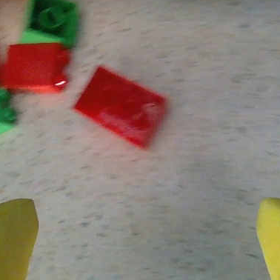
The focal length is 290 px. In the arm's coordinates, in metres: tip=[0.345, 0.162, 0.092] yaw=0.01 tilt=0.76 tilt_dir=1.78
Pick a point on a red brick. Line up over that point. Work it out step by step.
Red brick: at (120, 106)
Going straight down, the gripper lands at: (171, 201)
Gap right in the picture ≈ -0.024 m
Gap up in the picture ≈ 0.053 m
Picture right, in the arm's axes = (cos(yaw), sin(yaw)) = (cos(0.01), sin(0.01)) = (1.000, 0.010)
Picture up, in the arm's axes = (-sin(yaw), cos(yaw)) = (-0.010, 1.000)
Move = gap right × picture right + gap up × picture up = -0.024 × (1.000, 0.010) + 0.053 × (-0.010, 1.000) = (-0.025, 0.053) m
Goal = tip + move = (0.345, 0.162) + (-0.025, 0.053) = (0.320, 0.215) m
Distance to move = √((-0.025)² + 0.053²) = 0.059 m
Lined up already (within 0.02 m)? 0.059 ≥ 0.02, so no
